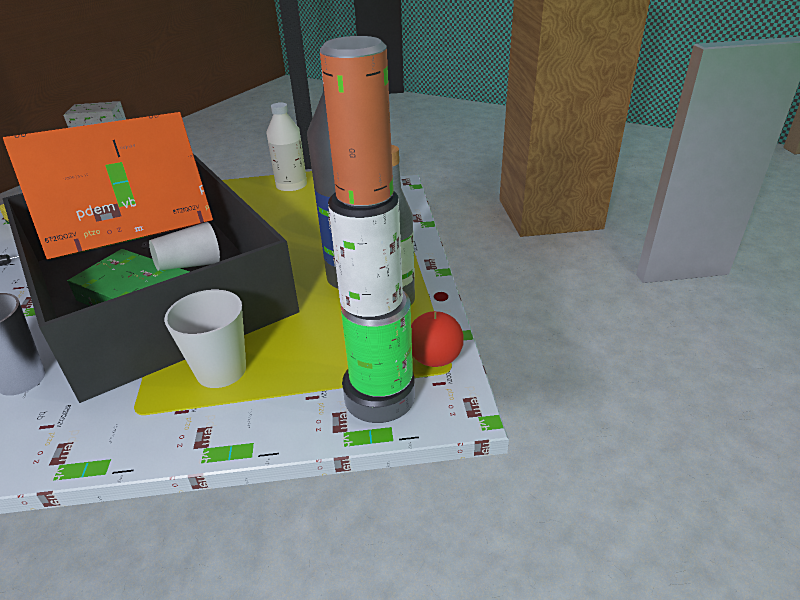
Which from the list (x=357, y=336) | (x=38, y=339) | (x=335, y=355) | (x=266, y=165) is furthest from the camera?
(x=266, y=165)

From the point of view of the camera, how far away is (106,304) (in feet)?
2.186

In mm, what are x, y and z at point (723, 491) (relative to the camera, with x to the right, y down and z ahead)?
(772, 457, 1376)

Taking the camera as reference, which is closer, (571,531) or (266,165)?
(571,531)

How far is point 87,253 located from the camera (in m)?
0.988

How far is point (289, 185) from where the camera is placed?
115.4 centimetres

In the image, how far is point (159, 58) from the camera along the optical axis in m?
3.436

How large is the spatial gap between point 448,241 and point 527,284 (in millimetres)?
413

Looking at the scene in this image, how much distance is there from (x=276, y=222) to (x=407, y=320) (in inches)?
21.06

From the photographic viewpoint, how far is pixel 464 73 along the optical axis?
3.678m

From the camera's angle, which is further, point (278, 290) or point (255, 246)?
point (255, 246)

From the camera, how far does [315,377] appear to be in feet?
2.388

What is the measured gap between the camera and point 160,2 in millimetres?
3342

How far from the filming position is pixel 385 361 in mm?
613

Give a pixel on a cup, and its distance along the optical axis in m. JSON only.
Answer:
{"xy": [185, 248], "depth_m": 0.852}

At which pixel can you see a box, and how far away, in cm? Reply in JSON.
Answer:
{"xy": [108, 182], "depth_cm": 80.2}

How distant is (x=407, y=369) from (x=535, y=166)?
67.30 inches

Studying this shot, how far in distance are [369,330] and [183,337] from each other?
0.226 meters

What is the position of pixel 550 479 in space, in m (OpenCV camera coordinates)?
(0.371, 0.442, 1.421)
